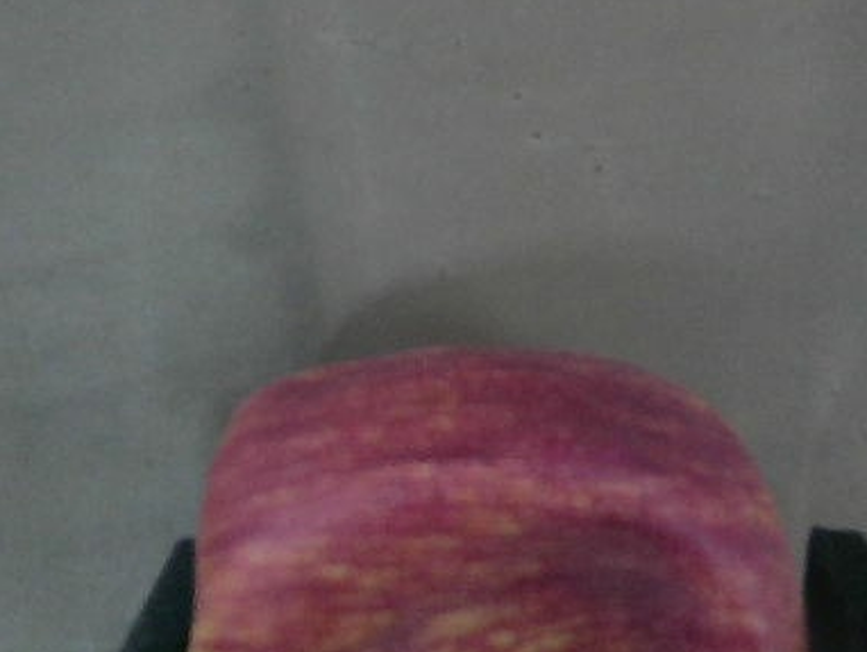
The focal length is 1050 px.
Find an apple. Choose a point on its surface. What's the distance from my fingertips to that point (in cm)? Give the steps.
Where the fingertips would meet: pixel (516, 578), depth: about 16.0 cm
Apple: pixel (459, 541), depth: about 10.2 cm
Ahead = object depth - fingertip depth = 10.2 - 16.0 = -5.8 cm
Right of the fingertips: about -0.9 cm
Down from the fingertips: about -2.5 cm
Distance = sqrt(ahead^2 + right^2 + down^2) = sqrt((-5.8)^2 + (-0.9)^2 + (-2.5)^2) = 6.4 cm
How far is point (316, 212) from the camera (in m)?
0.14
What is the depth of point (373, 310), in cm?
14.6
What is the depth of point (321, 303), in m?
0.15
